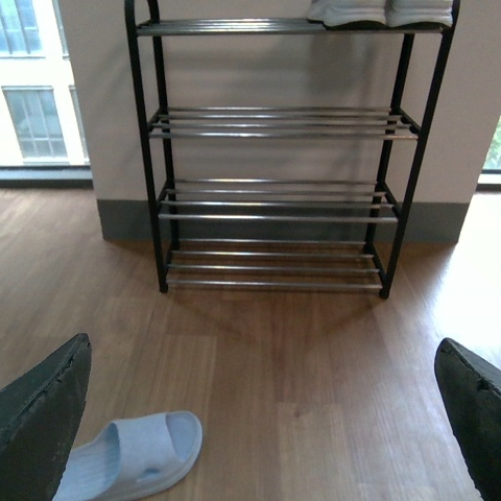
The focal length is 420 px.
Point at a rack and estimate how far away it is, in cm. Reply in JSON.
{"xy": [320, 263], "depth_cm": 102.5}
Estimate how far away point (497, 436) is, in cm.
7.9
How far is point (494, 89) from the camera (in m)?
0.874
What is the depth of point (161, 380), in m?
0.720
